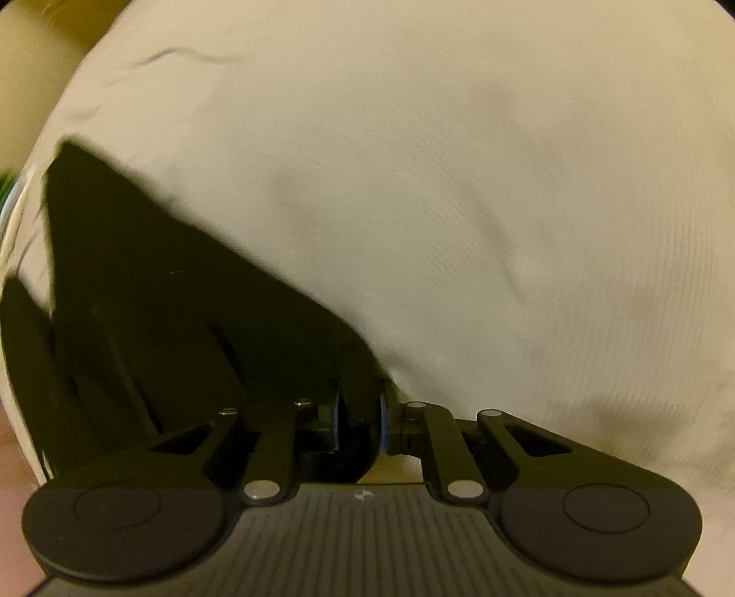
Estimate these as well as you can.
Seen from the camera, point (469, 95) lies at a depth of 138 mm.
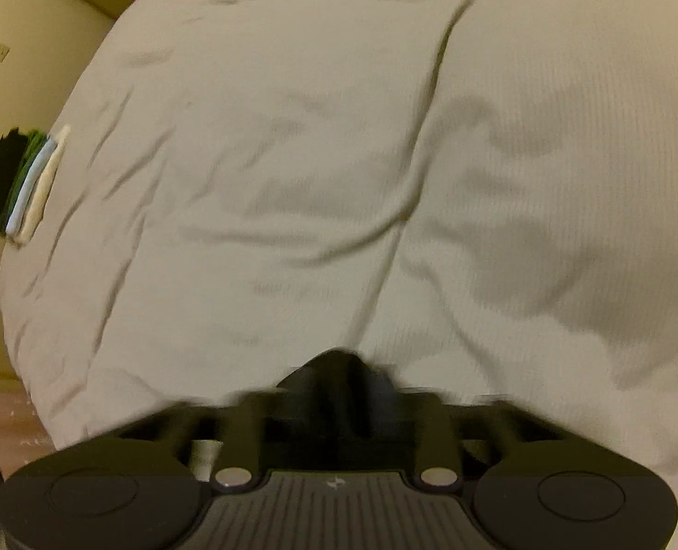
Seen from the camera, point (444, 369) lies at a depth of 185 mm.
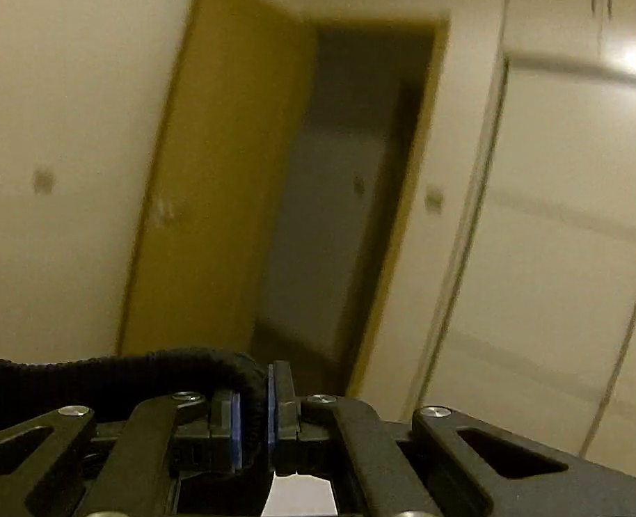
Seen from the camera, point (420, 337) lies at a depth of 2059 mm.
